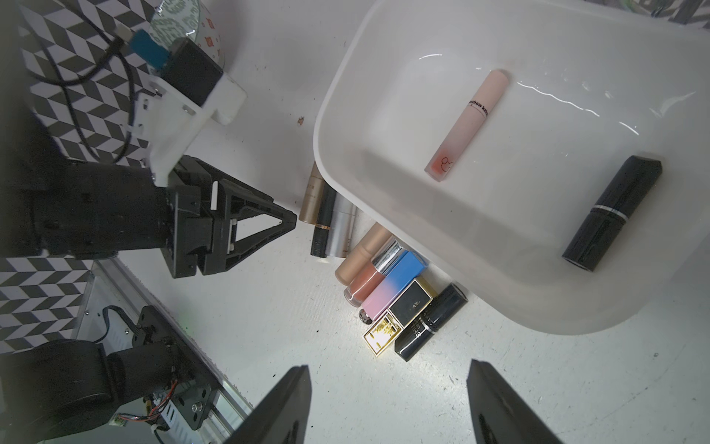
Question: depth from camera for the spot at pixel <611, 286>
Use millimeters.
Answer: 155 millimeters

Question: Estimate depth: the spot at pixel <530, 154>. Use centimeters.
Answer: 20.3 centimeters

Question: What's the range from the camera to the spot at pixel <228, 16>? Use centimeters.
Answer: 37.4 centimeters

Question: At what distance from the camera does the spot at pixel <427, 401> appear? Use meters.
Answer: 0.223 meters

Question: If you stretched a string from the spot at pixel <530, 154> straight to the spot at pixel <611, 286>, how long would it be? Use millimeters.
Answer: 105 millimeters

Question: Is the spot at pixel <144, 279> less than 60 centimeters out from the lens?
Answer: yes

